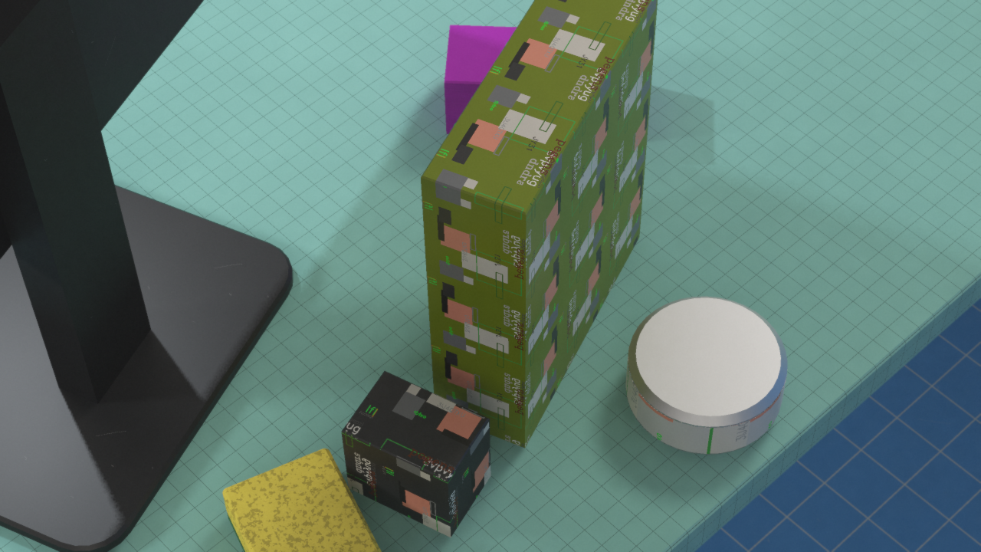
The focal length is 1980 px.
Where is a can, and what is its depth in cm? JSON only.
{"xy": [706, 375], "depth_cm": 104.6}
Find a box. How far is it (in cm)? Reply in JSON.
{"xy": [536, 205], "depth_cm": 91.5}
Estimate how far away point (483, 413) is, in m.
1.052
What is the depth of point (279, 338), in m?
1.107
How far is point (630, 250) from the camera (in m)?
1.136
